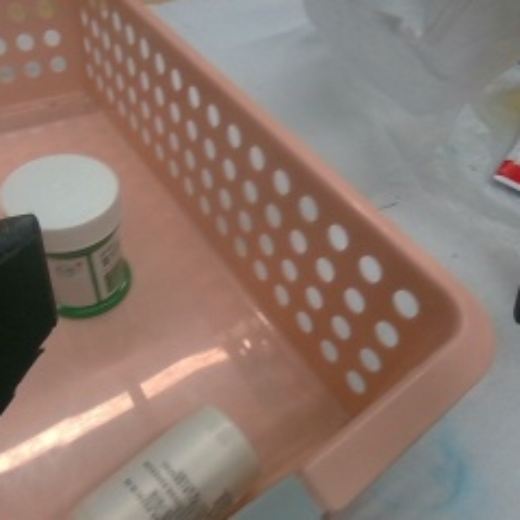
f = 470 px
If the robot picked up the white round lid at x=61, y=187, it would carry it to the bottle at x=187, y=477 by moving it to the right in the frame.
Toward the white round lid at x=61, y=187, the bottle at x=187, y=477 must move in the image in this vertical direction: up.
